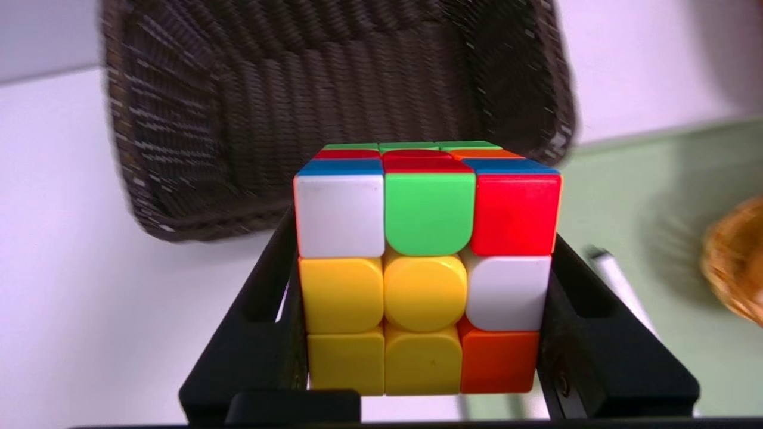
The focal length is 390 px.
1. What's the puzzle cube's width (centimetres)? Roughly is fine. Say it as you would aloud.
Two centimetres
